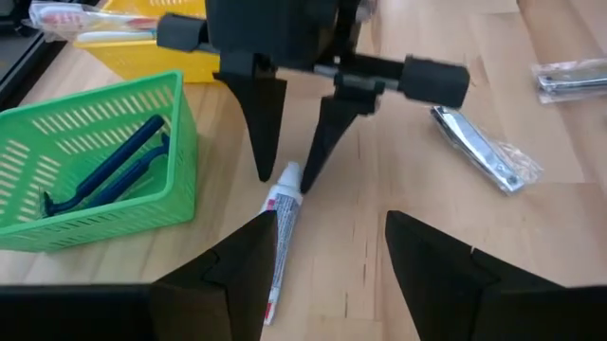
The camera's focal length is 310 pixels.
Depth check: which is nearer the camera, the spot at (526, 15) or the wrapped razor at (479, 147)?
The wrapped razor at (479, 147) is closer.
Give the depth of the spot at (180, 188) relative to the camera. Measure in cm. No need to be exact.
About 20 cm.
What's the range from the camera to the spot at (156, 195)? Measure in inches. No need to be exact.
The spot at (156, 195) sits about 7 in away.
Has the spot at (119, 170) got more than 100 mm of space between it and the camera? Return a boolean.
True
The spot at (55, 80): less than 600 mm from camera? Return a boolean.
True
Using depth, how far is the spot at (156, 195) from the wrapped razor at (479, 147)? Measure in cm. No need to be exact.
My estimate is 21 cm.
